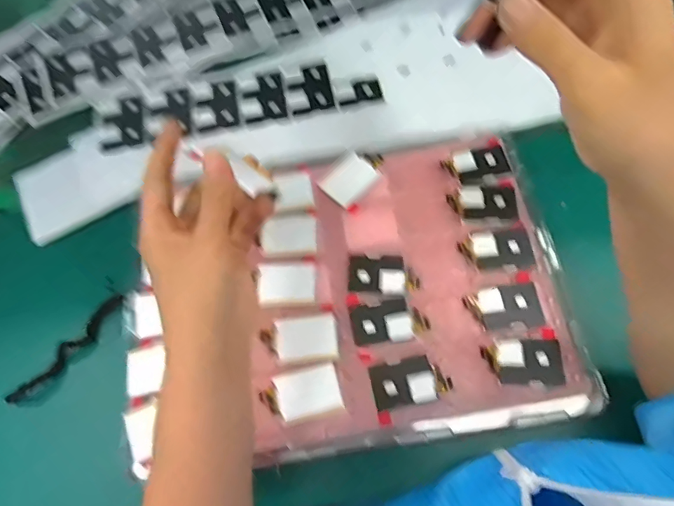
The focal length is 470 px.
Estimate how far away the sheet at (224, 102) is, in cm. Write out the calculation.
Edge pixels: (104, 123), (377, 78)
Actual size ≈ 28.8 cm
Size in pixels = √((377 − 104)² + (123 − 78)²) = 277 px
Distance = focal length × actual size ÷ size in pixels = 470 × 28.8 ÷ 277 = 48.9 cm
